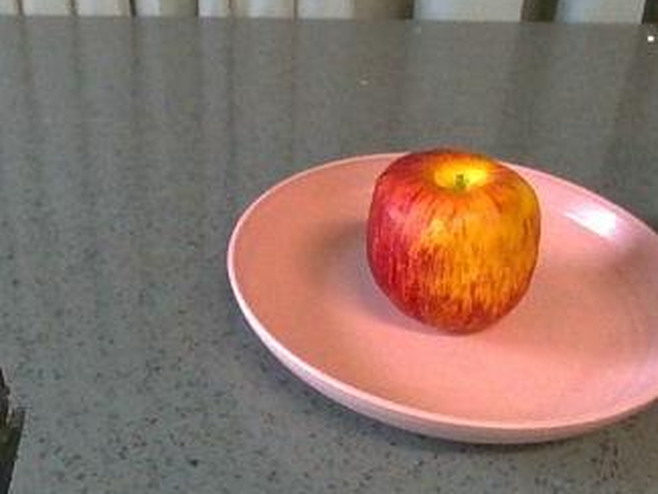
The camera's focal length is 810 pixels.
<question>Teleop here, how wide is the apple at (454, 217) so I can set the jaws? Answer in mm. Return JSON.</question>
<answer>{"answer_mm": 68}</answer>
<question>dist the apple at (454, 217) to the shallow pink plate at (604, 337)? Answer in mm. Return JSON.</question>
<answer>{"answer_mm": 90}</answer>
<question>distance camera the shallow pink plate at (604, 337)
Answer in mm. Return JSON.</question>
<answer>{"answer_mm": 333}</answer>
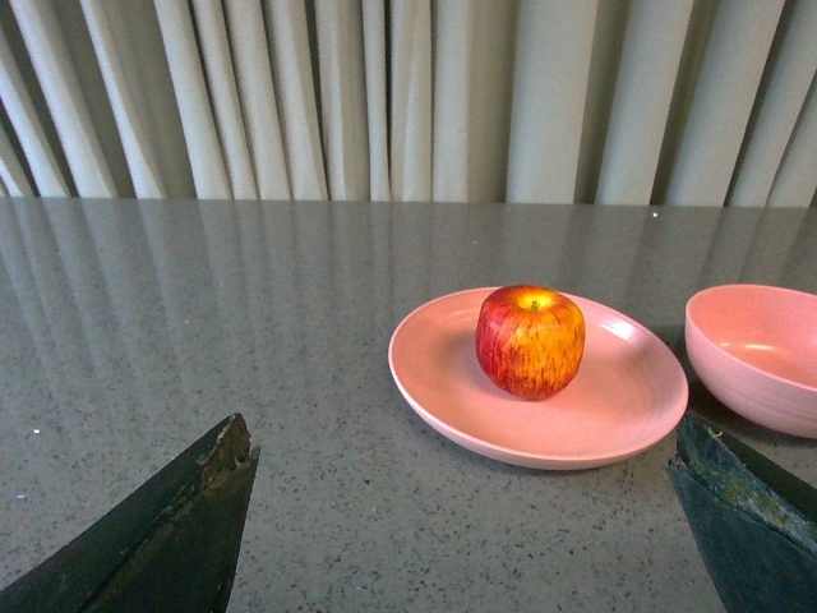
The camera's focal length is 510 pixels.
<question>dist the apple at (529, 325) to the shallow pink plate at (622, 402)? Answer in mm. Return JSON.</question>
<answer>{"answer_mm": 91}</answer>
<question>distance camera the apple at (529, 325)
Answer in mm. Return JSON.</question>
<answer>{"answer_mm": 308}</answer>
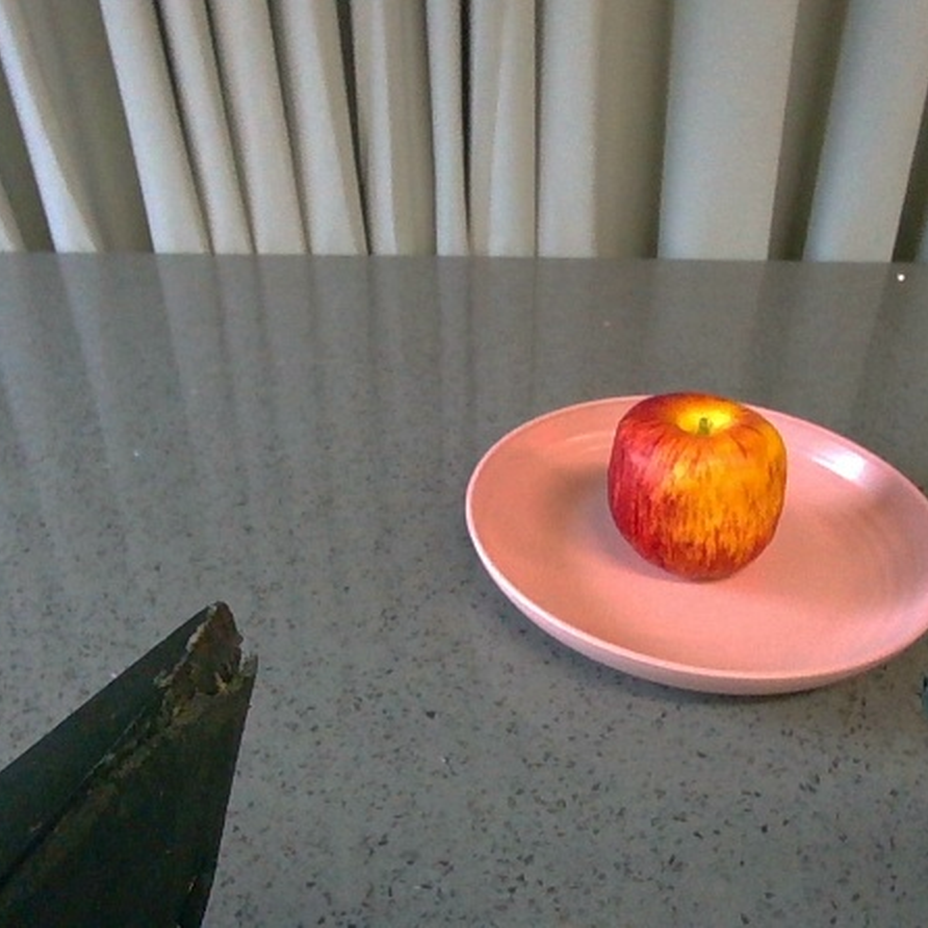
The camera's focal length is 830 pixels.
<question>dist the shallow pink plate at (847, 585) to the apple at (696, 479)? Answer in mm. Return JSON.</question>
<answer>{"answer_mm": 86}</answer>
<question>distance camera the apple at (696, 479)
Answer in mm. Return JSON.</question>
<answer>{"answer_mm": 305}</answer>
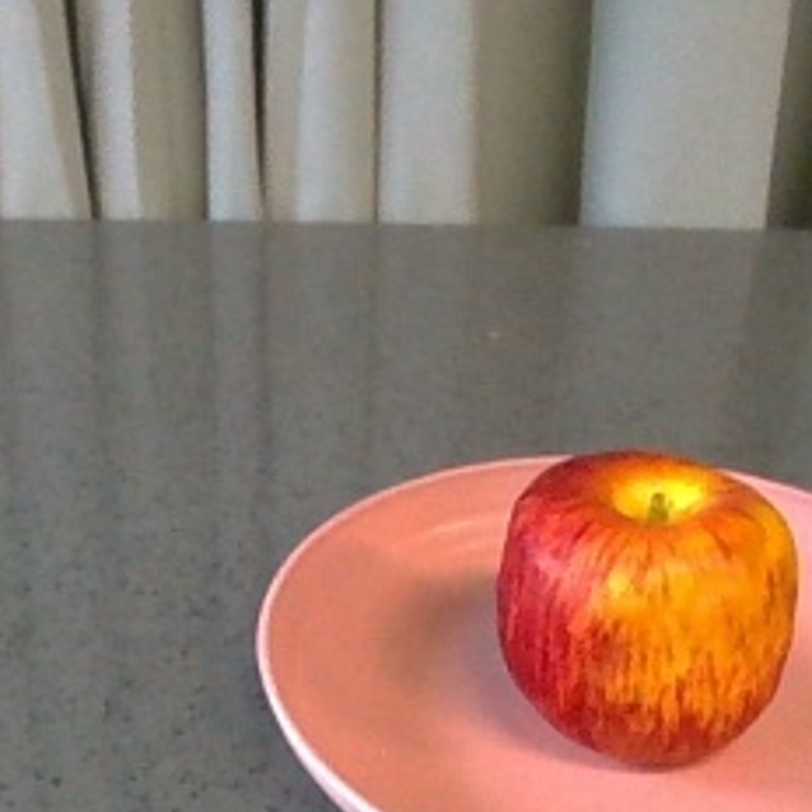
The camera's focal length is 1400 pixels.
<question>distance camera the apple at (649, 572)
Answer in mm. Return JSON.</question>
<answer>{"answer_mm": 305}</answer>
